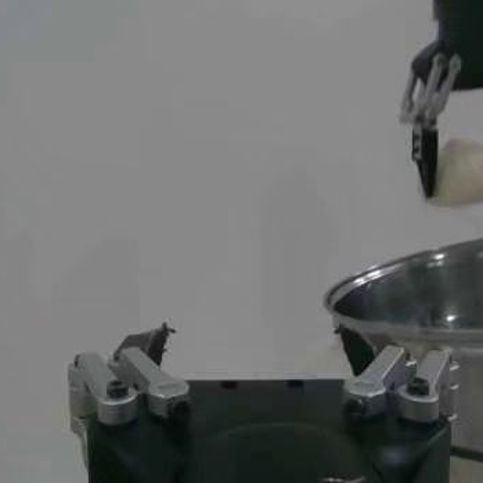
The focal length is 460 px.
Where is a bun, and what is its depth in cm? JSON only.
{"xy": [471, 172], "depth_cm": 38.1}
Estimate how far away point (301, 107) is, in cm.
65.2
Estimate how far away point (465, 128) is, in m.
0.70
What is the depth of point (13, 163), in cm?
59.0
